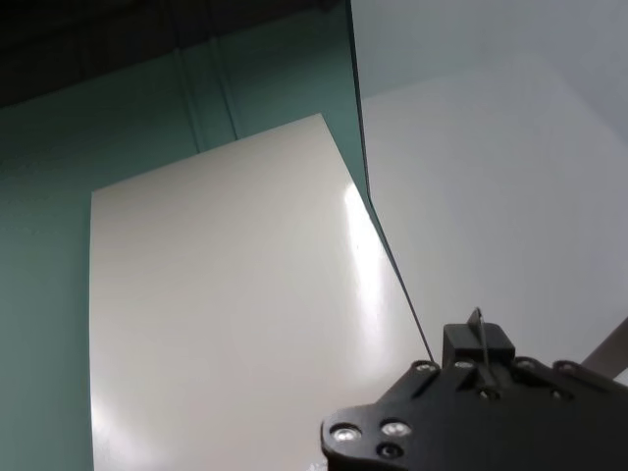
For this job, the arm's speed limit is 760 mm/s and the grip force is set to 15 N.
Which one is closer up, pixel 289,72 or pixel 298,283?
=> pixel 298,283
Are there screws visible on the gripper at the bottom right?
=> Yes, several screws are visible on the gripper.
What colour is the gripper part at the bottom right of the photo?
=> The gripper part is black.
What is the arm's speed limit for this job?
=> 760 mm/s
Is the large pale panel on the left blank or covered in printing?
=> The large pale panel is blank.
